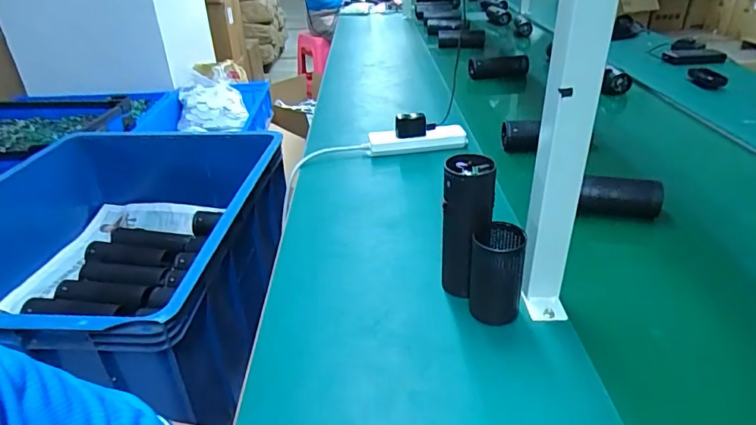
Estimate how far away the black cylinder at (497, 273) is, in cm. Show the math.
Edges: (503, 221), (491, 325)
True span ≈ 11.4 cm
Apparent span = sqrt((503 - 491)^2 + (325 - 221)^2) = 105 px
Focal length ≈ 490 px
Distance = focal length * true span / apparent span = 490 * 11.4 / 105 = 53.2 cm
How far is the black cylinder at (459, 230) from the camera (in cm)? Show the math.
Edges: (470, 154), (463, 298)
True span ≈ 16.5 cm
Apparent span = sqrt((470 - 463)^2 + (298 - 154)^2) = 144 px
Distance = focal length * true span / apparent span = 490 * 16.5 / 144 = 56.1 cm
